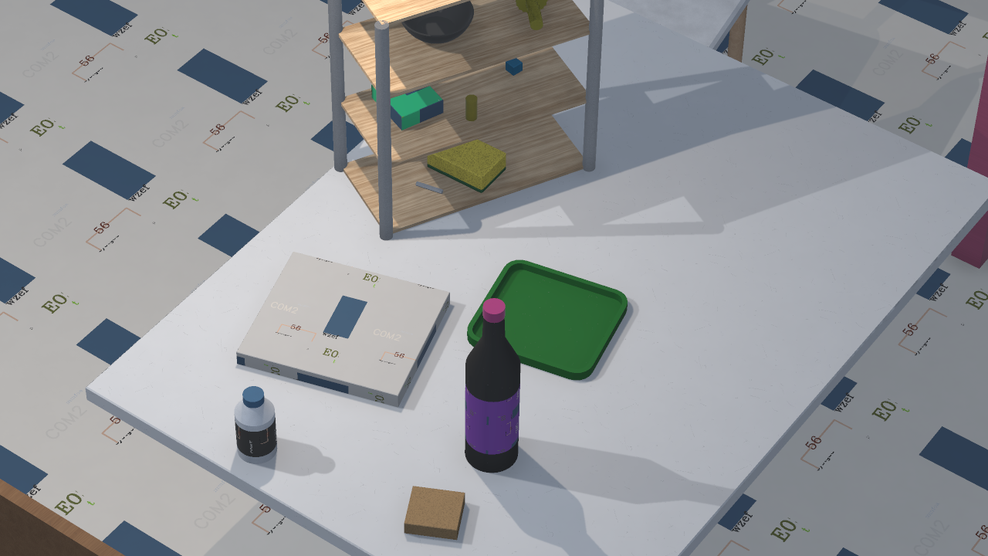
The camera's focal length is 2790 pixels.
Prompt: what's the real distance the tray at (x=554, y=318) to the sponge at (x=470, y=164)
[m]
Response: 0.32 m

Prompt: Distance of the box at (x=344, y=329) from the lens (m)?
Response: 4.10 m

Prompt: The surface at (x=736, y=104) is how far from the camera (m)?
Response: 4.49 m

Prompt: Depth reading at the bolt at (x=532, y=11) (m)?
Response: 4.16 m

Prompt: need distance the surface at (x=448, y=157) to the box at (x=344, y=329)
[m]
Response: 0.38 m

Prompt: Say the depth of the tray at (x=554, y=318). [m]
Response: 4.15 m

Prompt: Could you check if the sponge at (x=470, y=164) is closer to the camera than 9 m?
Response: yes

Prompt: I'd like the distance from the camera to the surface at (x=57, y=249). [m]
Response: 5.23 m

